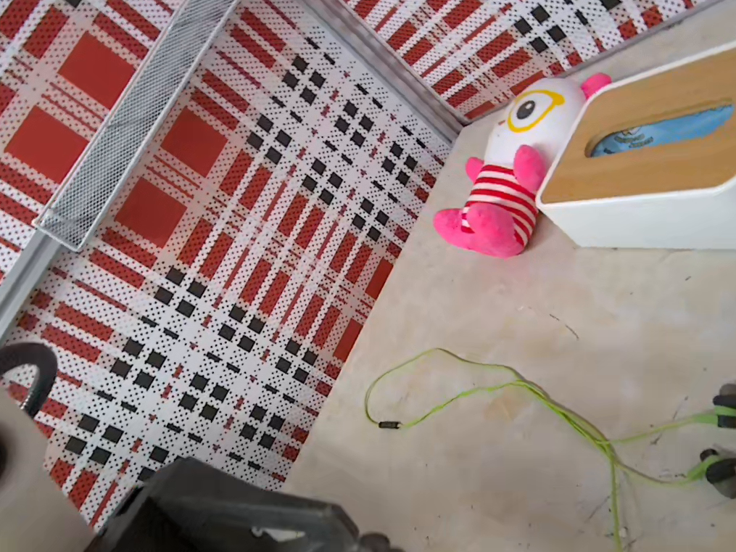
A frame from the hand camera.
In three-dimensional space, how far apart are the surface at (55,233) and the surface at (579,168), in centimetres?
around 58.6 centimetres
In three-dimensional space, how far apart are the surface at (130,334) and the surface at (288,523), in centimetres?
around 60.5 centimetres
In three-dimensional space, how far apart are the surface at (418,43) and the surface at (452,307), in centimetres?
around 43.4 centimetres
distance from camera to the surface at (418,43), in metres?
around 0.802 metres
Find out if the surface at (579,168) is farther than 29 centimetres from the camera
yes
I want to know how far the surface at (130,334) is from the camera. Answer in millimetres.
around 686 millimetres
